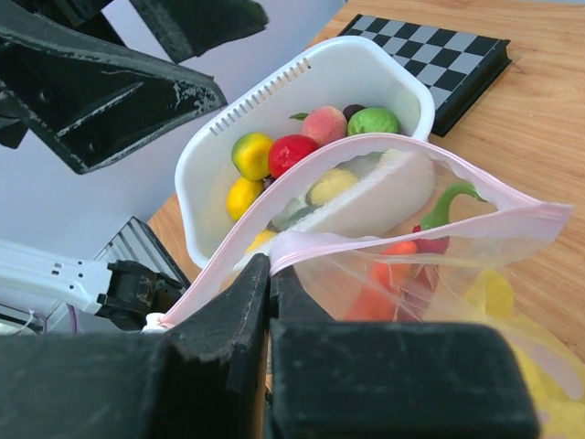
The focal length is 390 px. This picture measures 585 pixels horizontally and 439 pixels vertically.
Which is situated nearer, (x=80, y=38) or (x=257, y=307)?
(x=257, y=307)

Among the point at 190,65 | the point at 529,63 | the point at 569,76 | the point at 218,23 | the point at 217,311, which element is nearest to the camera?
the point at 217,311

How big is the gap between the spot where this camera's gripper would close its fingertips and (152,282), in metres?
0.47

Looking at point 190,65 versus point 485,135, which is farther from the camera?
point 190,65

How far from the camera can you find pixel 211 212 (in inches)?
23.40

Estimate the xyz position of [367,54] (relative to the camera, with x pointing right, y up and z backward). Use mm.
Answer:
(103, 226, -534)

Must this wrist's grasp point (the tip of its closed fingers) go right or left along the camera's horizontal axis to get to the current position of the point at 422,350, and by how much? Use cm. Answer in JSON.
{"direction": "right", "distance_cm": 1.9}

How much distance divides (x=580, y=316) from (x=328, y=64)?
446 mm

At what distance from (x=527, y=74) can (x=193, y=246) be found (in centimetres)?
52.3

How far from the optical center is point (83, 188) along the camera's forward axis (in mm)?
768

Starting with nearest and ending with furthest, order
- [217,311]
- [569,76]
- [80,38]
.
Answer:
[217,311] → [80,38] → [569,76]

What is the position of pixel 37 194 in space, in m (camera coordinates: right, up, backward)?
(-0.479, 0.047, -0.722)

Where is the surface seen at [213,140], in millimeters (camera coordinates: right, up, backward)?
(-125, 125, -616)

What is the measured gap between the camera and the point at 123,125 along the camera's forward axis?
0.19 metres

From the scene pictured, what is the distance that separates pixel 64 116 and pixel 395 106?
0.48m

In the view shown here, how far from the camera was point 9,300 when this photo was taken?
782 mm

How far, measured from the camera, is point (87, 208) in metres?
0.79

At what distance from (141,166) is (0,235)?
0.28 metres

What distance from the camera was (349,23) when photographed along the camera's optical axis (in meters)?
0.76

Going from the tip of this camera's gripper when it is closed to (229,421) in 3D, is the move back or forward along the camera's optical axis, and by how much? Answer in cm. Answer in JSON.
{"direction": "back", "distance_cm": 8.9}

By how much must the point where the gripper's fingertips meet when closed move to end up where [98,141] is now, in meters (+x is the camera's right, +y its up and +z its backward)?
(-0.089, 0.056, -0.044)

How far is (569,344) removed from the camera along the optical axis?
0.38m

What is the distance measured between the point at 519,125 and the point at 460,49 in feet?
0.51

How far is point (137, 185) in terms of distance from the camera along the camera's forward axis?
2.721ft

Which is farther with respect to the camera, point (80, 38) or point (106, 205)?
point (106, 205)

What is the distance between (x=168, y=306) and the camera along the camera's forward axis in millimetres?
601

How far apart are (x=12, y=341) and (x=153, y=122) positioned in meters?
0.17
